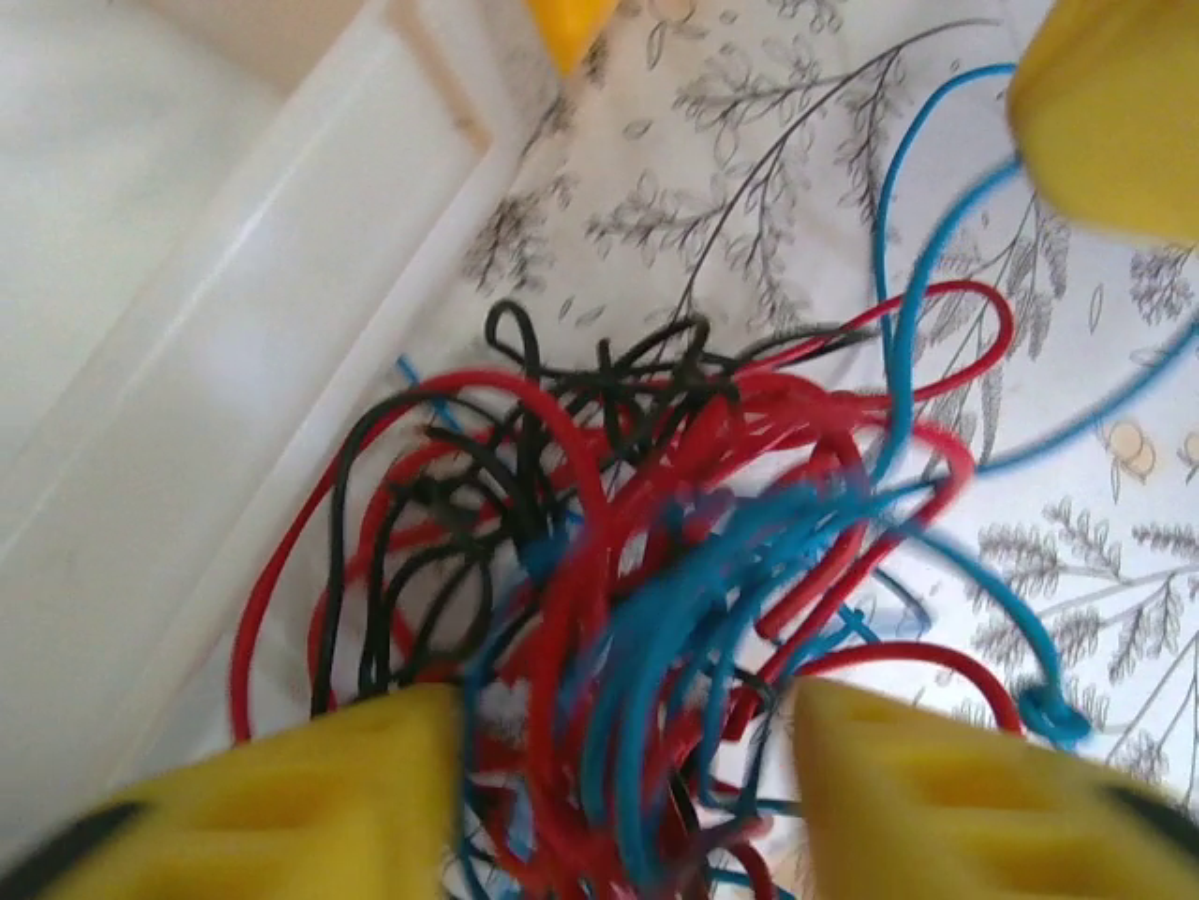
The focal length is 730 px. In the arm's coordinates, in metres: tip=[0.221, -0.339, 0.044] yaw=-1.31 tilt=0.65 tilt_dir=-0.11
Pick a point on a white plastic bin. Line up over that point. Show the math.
White plastic bin: at (173, 458)
Spot straight below the gripper: (620, 718)
Offset right in the picture ~ -0.062 m
Offset up in the picture ~ 0.036 m
Picture right, in the arm's axes = (cos(yaw), sin(yaw)) = (cos(-1.31), sin(-1.31)) = (0.258, -0.966)
Picture up, in the arm's axes = (-sin(yaw), cos(yaw)) = (0.966, 0.258)
Move = offset right * picture right + offset up * picture up = -0.062 * (0.258, -0.966) + 0.036 * (0.966, 0.258) = (0.019, 0.069) m
New position = tip + move = (0.221, -0.339) + (0.019, 0.069) = (0.240, -0.270) m
Distance to move = sqrt(0.019**2 + 0.069**2) = 0.072 m
Lined up to begin with (within 0.02 m)? 0.072 >= 0.02, so no
